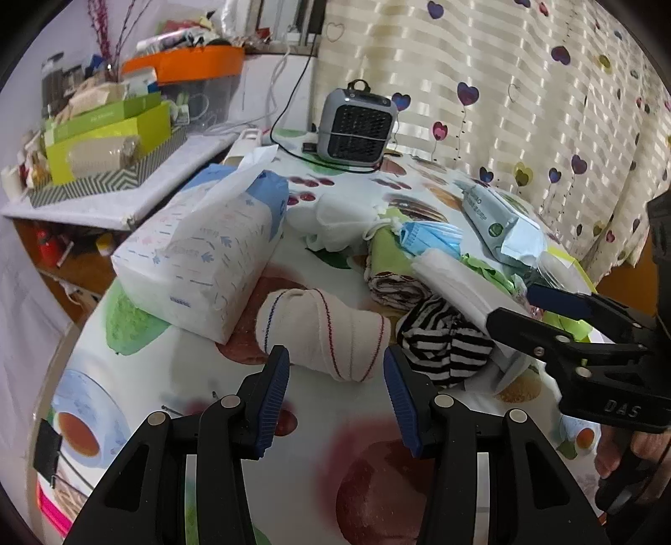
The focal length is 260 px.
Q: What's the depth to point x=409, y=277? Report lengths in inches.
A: 7.7
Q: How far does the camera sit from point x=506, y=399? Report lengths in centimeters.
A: 16.9
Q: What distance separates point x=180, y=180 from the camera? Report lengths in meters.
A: 0.324
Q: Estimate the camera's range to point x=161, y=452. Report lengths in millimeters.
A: 49
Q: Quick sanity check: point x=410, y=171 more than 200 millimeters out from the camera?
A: Yep
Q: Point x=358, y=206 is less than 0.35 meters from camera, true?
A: Yep
